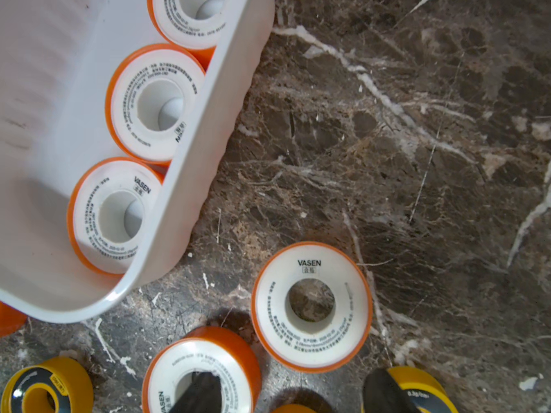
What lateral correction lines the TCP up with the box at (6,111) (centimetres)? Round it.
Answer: 19 to the left
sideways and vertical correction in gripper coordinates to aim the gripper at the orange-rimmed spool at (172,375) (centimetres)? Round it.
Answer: 8 to the left, then 7 down
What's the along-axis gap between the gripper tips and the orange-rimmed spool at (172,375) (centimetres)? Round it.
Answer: 5
